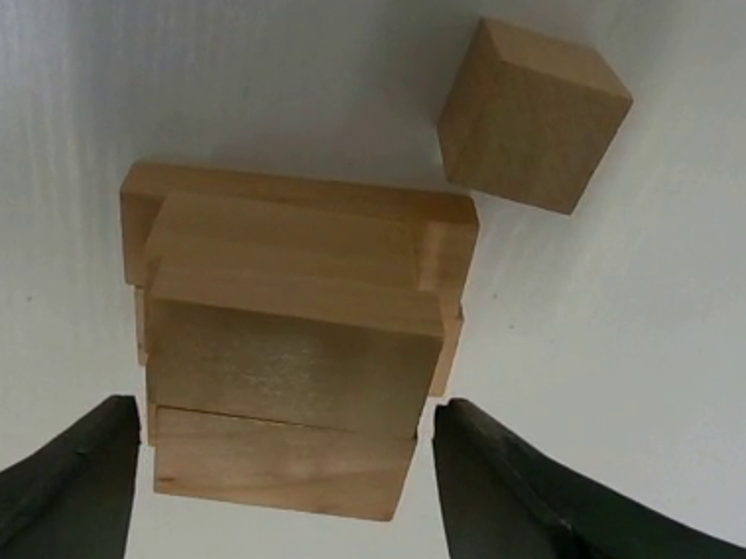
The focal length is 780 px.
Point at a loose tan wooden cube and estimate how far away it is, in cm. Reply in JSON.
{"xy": [536, 117], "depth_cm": 13.3}
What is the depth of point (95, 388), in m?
0.21
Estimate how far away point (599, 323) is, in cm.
18.9
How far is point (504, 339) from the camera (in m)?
0.19
